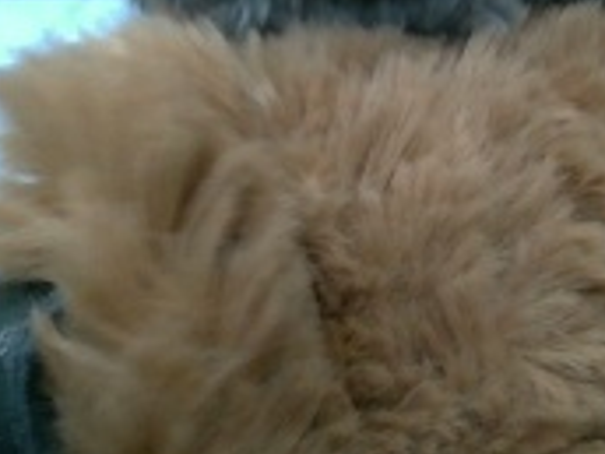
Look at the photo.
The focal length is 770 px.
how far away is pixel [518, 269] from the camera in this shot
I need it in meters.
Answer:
Around 0.075 m.
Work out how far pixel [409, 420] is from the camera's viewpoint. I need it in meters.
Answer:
Its depth is about 0.071 m.
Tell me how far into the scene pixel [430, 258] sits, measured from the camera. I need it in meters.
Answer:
It's 0.076 m away.
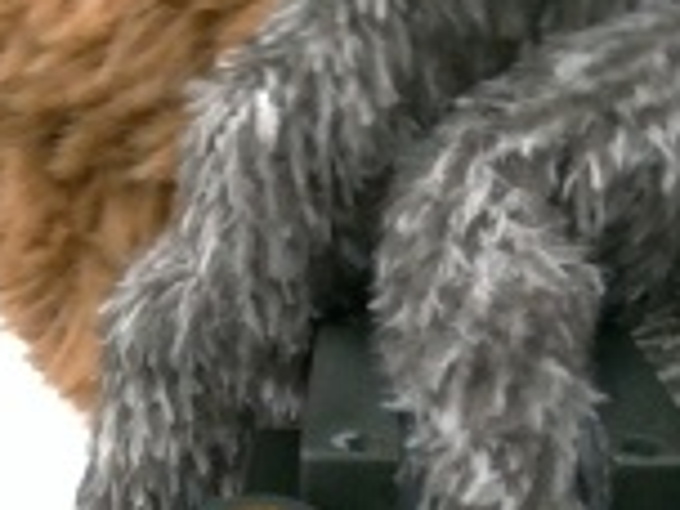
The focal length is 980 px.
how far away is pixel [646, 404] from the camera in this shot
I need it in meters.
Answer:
Around 0.082 m.
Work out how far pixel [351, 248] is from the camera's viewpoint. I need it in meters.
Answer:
Its depth is about 0.094 m.
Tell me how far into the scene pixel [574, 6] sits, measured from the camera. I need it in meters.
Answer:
It's 0.095 m away.
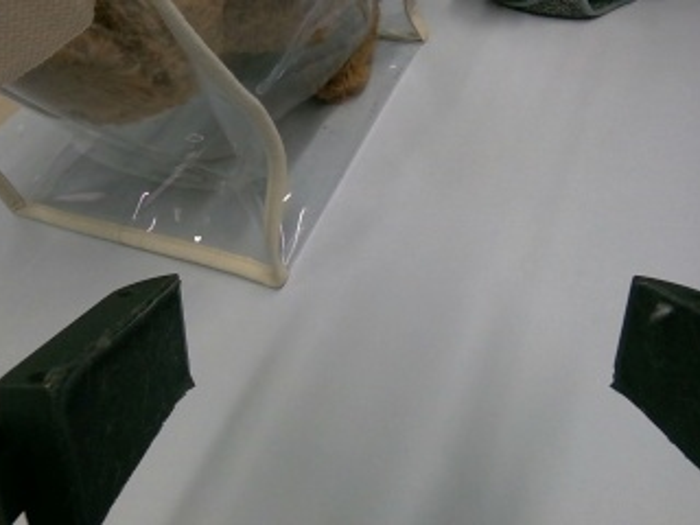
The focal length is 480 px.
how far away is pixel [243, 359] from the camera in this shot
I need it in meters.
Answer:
Around 0.239 m.
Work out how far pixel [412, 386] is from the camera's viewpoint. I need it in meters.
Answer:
Its depth is about 0.220 m.
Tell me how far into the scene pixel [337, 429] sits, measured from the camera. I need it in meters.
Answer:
It's 0.213 m away.
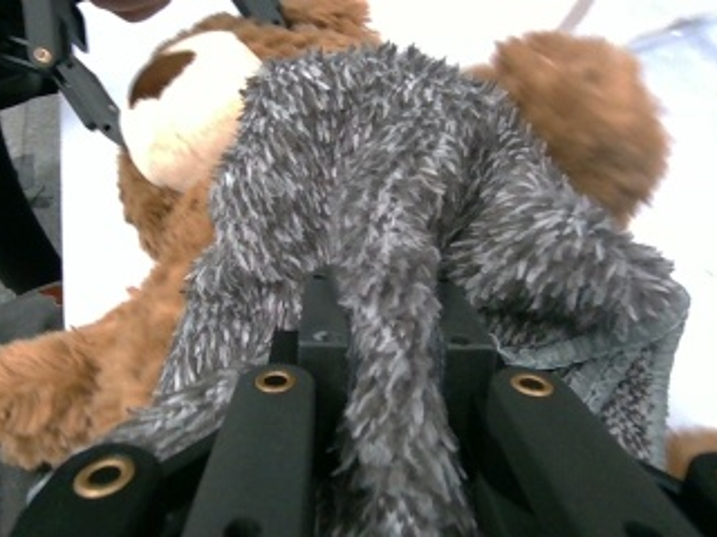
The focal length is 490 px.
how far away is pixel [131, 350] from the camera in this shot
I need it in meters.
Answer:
Around 0.170 m.
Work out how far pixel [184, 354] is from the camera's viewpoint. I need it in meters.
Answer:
Its depth is about 0.104 m.
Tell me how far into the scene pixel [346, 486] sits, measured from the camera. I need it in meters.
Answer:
It's 0.070 m away.
